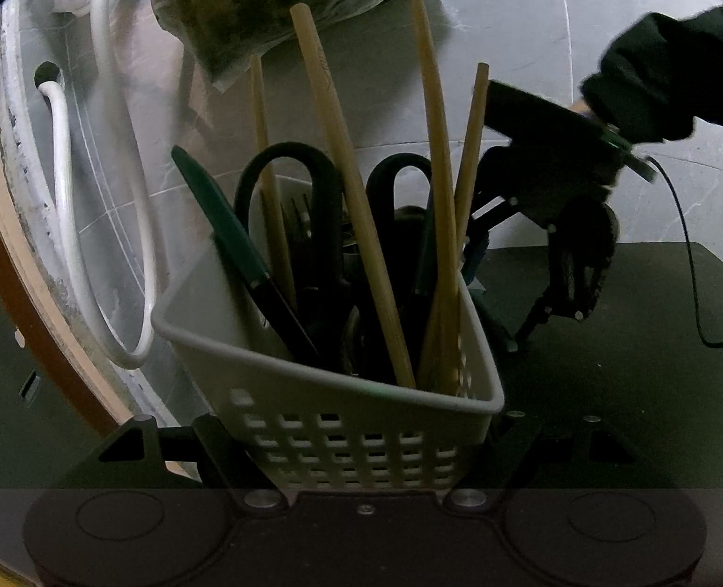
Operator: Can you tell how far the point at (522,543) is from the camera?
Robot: Measured from the camera, the point at (522,543) is 41 millimeters away.
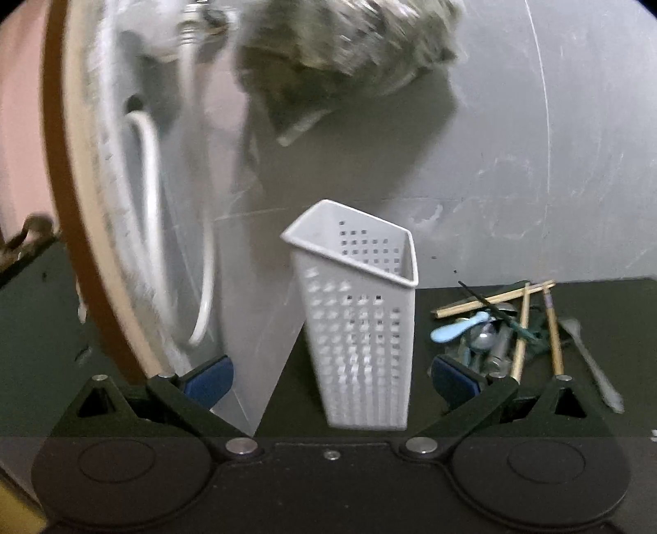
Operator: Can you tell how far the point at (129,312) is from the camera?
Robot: Measured from the camera, the point at (129,312) is 407 millimeters away.
